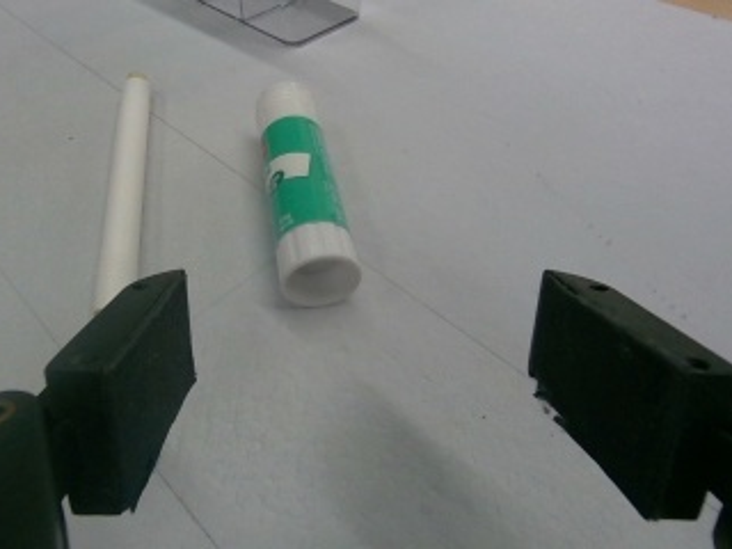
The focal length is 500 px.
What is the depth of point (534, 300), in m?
0.164
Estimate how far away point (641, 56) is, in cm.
26.7
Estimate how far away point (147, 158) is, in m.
0.210
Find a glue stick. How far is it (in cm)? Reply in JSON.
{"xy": [319, 271], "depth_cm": 14.8}
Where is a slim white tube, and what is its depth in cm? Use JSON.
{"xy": [117, 273], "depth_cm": 16.0}
